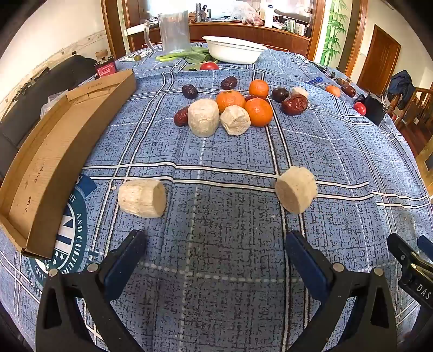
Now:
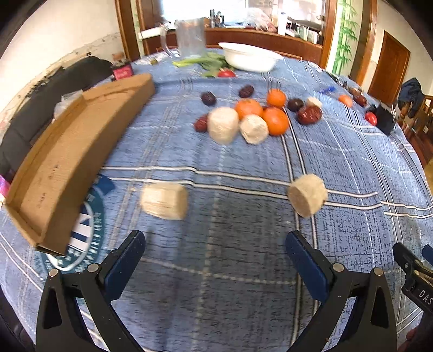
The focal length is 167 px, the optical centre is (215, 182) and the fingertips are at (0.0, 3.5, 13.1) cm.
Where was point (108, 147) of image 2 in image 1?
[89, 146]
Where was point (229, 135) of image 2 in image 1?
[209, 127]
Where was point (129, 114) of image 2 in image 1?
[111, 112]
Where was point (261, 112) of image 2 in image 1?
[243, 102]
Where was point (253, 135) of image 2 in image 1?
[235, 126]
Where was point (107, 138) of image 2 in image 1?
[89, 137]
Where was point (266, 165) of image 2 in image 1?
[249, 156]
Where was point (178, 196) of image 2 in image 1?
[156, 193]
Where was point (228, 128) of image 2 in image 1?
[208, 120]
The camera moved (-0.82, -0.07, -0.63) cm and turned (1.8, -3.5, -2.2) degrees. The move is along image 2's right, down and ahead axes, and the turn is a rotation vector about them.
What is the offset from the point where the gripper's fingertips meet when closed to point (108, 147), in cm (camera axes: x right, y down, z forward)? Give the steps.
In image 1: (89, 146)
Lens distortion: too large to triangulate
Depth by eye ≈ 16.6 cm
Right of the camera ≈ -12.9 cm
Down from the camera ≈ -4.2 cm
Offset = (right, down, depth) - fingertips = (-12.9, -4.2, 16.6) - (0.0, 3.5, 13.1) = (-12.9, -7.7, 3.5) cm
If I closed now, would that point be between the fingertips? no
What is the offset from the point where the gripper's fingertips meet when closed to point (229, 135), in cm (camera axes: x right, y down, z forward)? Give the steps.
In image 1: (209, 127)
Lens distortion: small
Without the rotation = (209, 127) rotated by (-1.8, 3.5, 2.2) degrees = (221, 133)
Shift in x = 221 - 229 = -8 px, too small to triangulate
Depth by eye ≈ 16.5 cm
Right of the camera ≈ 1.4 cm
Down from the camera ≈ -4.8 cm
Offset = (right, down, depth) - fingertips = (1.4, -4.8, 16.5) - (0.0, 3.5, 13.1) = (1.4, -8.3, 3.4) cm
If I closed now, would that point be between the fingertips? no
